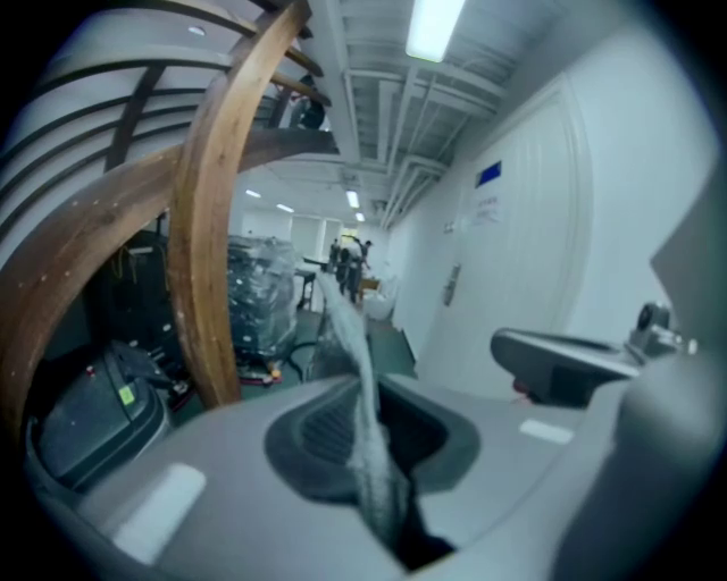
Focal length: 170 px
Question: What distance separates the surface at 391,346 from the camera (mm)?
Answer: 2100 mm.

Question: What distance separates the surface at 249,260 from the camera (mm)?
Answer: 872 mm.

Question: What distance separates the surface at 209,309 from the camera (mm)?
Answer: 456 mm.

Question: What distance separates the surface at 424,212 from the camera (mm)?
Answer: 2414 mm.

Question: What distance separates the surface at 499,392 from the camera (mm)?
Answer: 584 mm.

Question: What distance separates the surface at 275,266 from the camera (mm)?
Answer: 1052 mm.

Question: need distance the surface at 424,212 to the surface at 391,346
Measure in mm.
Answer: 2025 mm.

